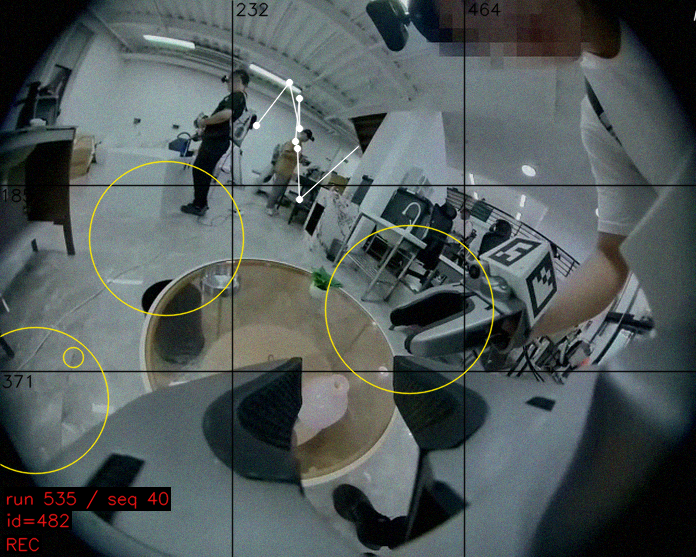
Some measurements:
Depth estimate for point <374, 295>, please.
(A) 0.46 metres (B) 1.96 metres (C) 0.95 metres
(B) 1.96 metres
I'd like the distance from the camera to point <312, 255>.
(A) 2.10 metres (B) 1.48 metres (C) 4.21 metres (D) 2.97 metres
(A) 2.10 metres
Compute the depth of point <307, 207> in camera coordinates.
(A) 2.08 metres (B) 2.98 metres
(B) 2.98 metres
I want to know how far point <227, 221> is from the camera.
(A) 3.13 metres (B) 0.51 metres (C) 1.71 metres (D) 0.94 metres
(C) 1.71 metres
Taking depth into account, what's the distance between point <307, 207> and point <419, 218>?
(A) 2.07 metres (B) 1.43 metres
(A) 2.07 metres
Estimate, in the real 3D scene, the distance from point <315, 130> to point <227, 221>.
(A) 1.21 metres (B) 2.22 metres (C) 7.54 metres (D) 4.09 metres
(D) 4.09 metres
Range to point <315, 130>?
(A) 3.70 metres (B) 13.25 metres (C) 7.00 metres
(A) 3.70 metres
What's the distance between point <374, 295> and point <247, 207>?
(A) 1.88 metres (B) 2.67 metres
(B) 2.67 metres
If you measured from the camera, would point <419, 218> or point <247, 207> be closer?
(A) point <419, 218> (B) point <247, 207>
(A) point <419, 218>
